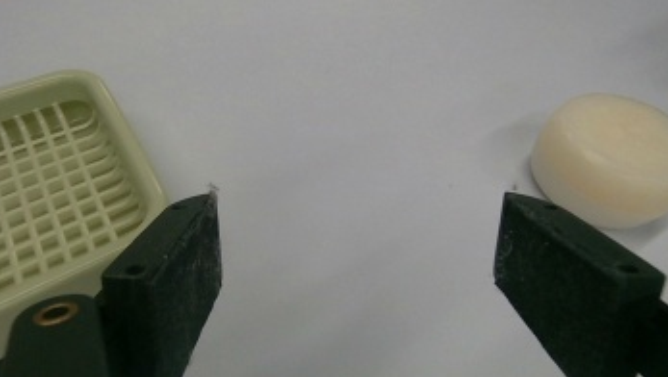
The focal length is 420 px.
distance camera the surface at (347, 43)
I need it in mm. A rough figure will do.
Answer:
293 millimetres
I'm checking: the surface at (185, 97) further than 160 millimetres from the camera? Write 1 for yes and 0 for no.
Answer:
1
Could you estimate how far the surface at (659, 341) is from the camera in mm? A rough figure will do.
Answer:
67 millimetres
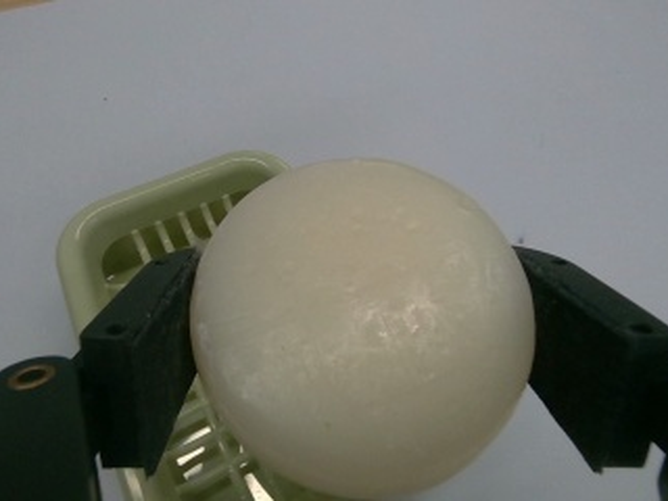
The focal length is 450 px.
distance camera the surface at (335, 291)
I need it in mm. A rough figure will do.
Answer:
74 millimetres
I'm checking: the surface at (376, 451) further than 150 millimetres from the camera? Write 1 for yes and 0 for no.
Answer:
0
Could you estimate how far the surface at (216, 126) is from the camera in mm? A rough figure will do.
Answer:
212 millimetres
